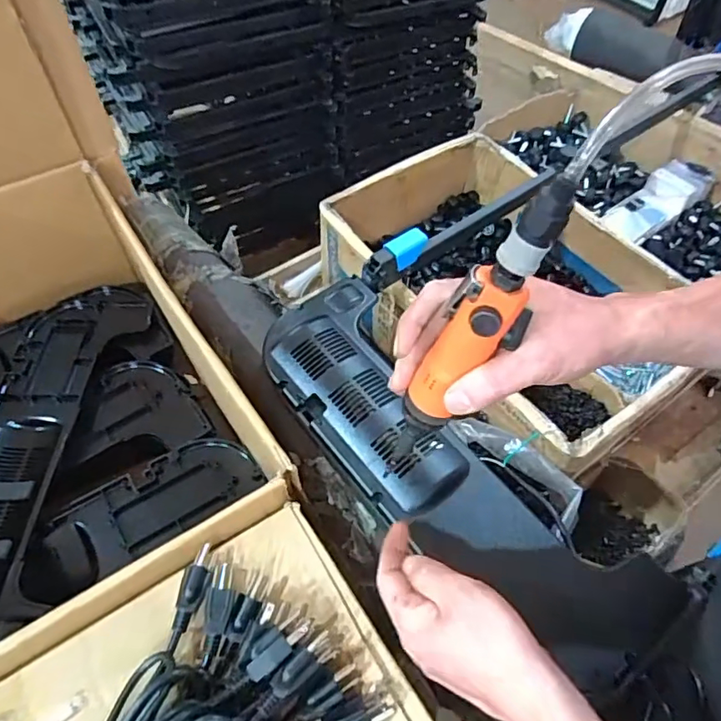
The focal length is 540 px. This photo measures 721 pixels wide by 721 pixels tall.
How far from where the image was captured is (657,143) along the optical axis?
3.305 ft

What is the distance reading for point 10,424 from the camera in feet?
2.26

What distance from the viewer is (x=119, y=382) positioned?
74.4cm

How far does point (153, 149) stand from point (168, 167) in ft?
0.18

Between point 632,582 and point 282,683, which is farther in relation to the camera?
point 632,582

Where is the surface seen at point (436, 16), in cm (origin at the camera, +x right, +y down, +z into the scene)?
(21.2, -96.8, 152.9)

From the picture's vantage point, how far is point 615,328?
36.0 cm

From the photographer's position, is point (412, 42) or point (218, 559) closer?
point (218, 559)

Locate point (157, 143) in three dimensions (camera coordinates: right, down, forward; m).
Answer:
(-0.517, -0.551, 1.382)

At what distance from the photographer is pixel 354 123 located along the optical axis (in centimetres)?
159.8

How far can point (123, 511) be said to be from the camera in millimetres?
641

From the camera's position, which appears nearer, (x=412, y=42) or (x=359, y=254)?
(x=359, y=254)

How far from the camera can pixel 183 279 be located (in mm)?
724

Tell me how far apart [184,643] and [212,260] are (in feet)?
1.61

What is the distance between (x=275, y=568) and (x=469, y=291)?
305 mm

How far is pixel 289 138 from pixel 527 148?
0.75 metres

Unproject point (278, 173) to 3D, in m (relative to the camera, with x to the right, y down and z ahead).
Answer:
(-0.248, -0.563, 1.640)

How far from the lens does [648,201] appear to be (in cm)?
96.8

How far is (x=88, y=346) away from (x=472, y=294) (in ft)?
2.06

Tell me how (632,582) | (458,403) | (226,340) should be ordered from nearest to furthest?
1. (458,403)
2. (632,582)
3. (226,340)

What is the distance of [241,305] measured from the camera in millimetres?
707

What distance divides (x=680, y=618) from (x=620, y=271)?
0.52 m

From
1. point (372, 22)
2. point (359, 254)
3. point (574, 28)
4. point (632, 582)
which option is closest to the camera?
point (632, 582)
